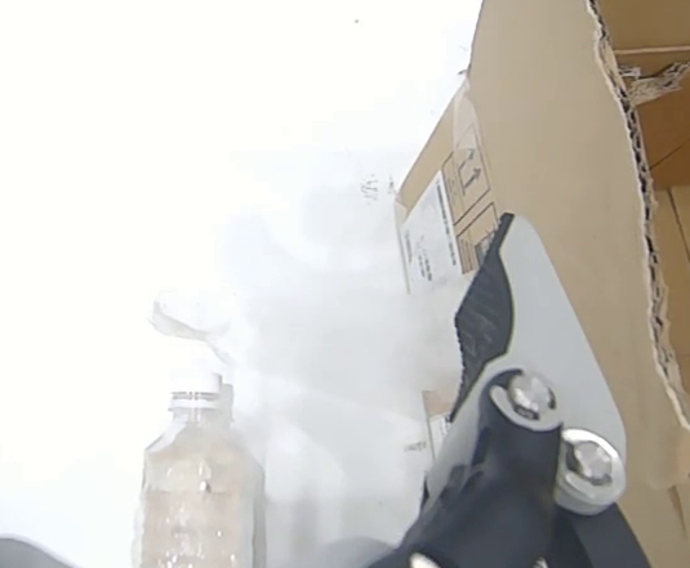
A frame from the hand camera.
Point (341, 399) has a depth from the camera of 40.0 cm.
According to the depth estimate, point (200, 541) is 33.4 cm from the camera.
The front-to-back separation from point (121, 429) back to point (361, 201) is 6.3 cm.
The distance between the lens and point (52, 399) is 36.5 cm.
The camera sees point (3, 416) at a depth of 35.7 cm.
